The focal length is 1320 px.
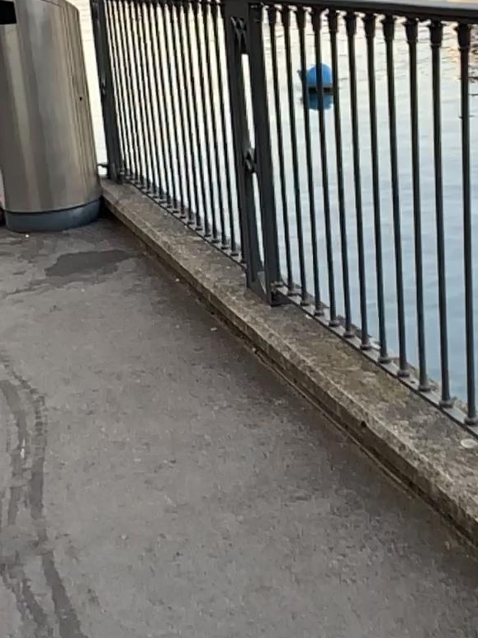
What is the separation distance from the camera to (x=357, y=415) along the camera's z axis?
353 centimetres

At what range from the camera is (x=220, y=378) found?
4100mm

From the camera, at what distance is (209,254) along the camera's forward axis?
4870mm

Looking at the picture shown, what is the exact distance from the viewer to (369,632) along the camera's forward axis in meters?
2.61

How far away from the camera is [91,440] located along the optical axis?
144 inches

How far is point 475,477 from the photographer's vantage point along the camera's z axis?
3.03m

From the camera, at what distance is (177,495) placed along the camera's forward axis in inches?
129

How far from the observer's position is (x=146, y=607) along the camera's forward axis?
109 inches

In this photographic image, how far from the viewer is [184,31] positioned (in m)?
4.76
